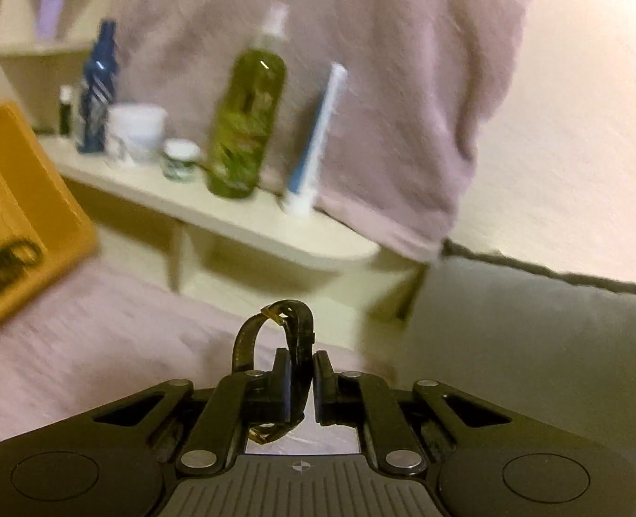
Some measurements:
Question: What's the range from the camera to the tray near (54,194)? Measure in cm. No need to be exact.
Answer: 28 cm

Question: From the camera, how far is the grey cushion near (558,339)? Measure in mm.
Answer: 158 mm

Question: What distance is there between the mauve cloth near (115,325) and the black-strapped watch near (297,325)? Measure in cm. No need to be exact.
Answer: 21 cm

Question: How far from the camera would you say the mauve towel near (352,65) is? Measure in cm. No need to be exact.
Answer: 27 cm

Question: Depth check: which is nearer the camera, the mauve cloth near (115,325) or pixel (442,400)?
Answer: pixel (442,400)

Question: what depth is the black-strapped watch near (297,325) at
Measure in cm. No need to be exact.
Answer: 15 cm

